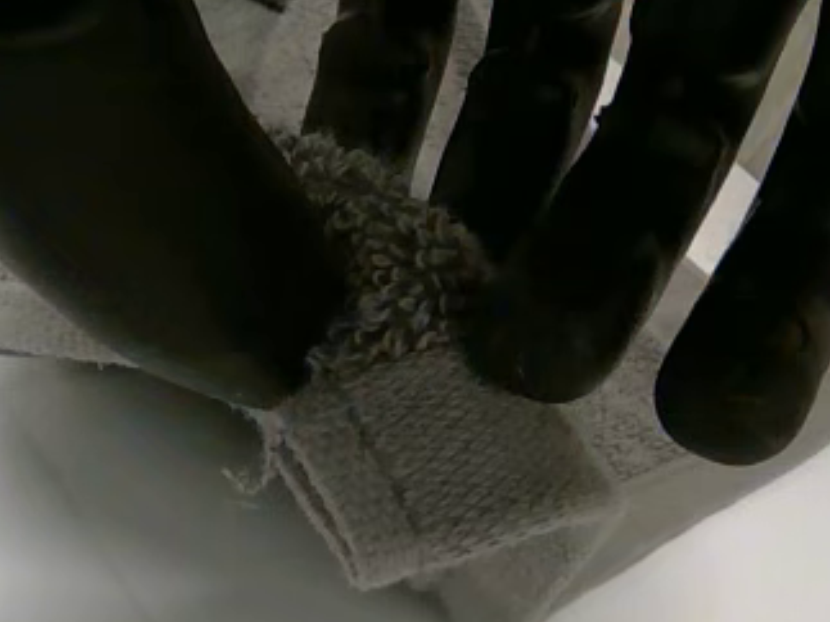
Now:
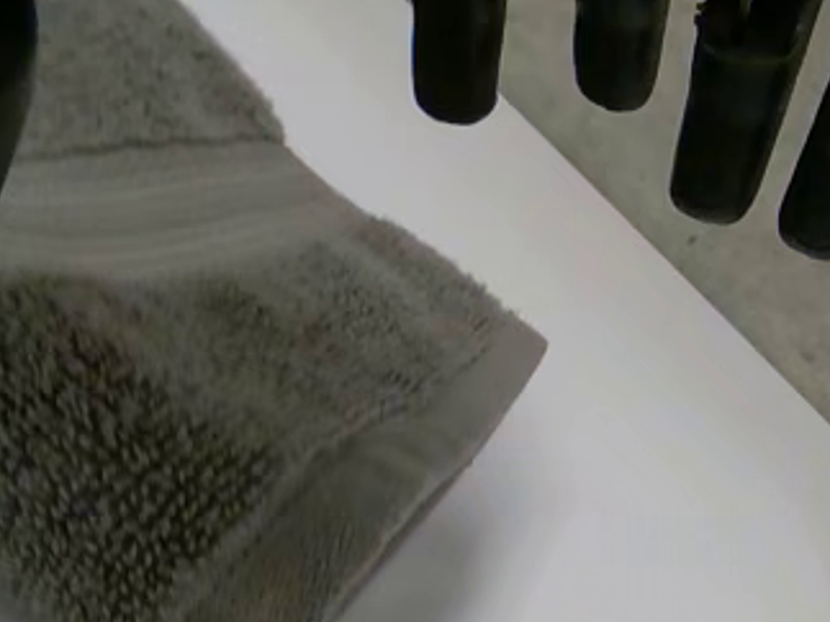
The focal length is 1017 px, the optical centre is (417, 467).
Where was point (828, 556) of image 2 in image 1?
out of view
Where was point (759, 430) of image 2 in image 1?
out of view
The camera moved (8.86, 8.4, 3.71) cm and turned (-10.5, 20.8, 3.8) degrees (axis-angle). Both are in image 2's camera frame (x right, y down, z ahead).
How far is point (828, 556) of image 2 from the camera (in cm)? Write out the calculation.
In image 1: out of view, so can't triangulate
Estimated depth ≈ 43.2 cm
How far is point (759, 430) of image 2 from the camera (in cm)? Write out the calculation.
In image 1: out of view, so can't triangulate
Estimated depth ≈ 49.3 cm
